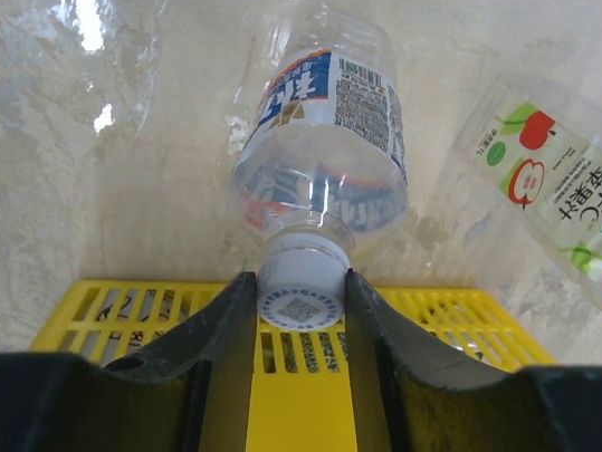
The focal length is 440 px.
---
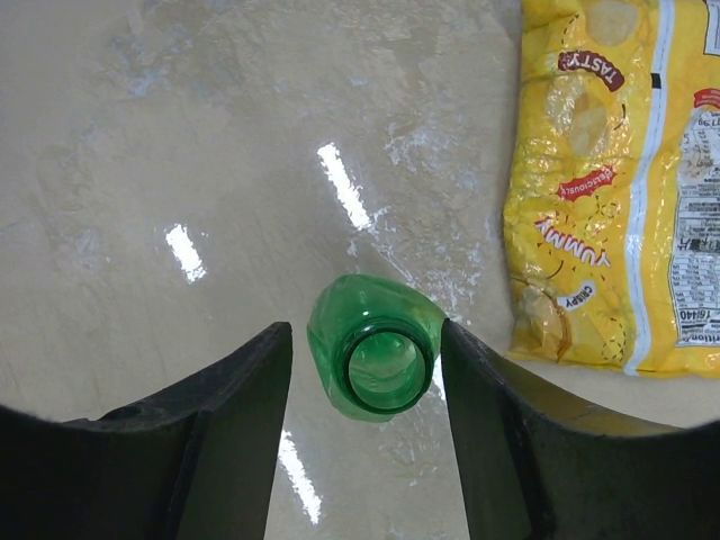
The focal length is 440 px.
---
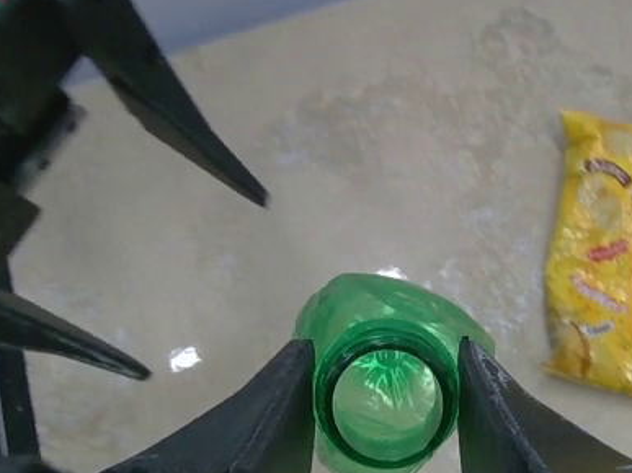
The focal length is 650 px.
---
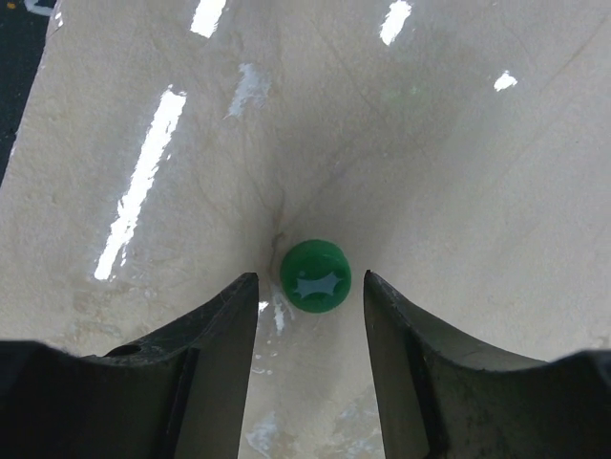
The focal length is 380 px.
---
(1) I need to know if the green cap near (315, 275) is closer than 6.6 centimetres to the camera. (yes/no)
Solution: no
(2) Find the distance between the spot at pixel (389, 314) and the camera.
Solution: about 10.1 centimetres
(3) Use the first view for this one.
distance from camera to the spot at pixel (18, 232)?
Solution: about 33.2 centimetres
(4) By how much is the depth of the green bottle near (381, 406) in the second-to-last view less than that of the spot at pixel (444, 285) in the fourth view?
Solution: 4.1 centimetres
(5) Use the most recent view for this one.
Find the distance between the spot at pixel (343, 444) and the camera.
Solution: about 19.5 centimetres
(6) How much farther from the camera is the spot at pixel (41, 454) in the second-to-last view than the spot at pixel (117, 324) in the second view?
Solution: 23.1 centimetres
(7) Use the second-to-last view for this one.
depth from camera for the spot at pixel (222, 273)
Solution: about 55.2 centimetres
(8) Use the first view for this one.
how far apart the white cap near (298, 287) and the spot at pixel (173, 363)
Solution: about 6.5 centimetres
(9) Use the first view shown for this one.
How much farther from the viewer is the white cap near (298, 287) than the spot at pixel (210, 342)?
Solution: about 4.9 centimetres
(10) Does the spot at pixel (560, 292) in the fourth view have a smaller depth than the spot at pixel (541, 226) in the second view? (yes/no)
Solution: yes
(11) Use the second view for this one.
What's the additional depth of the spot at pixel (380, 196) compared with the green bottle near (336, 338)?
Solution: about 14.5 centimetres
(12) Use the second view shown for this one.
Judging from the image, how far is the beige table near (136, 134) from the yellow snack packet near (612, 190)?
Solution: about 30.1 centimetres
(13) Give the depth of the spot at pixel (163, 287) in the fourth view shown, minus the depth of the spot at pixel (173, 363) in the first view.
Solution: 8.7 centimetres
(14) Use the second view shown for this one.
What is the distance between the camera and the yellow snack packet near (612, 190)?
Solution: about 26.5 centimetres
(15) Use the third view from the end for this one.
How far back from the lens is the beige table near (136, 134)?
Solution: about 28.4 centimetres
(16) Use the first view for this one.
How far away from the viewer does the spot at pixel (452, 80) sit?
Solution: about 31.4 centimetres
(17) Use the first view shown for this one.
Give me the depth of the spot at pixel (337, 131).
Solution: about 16.0 centimetres
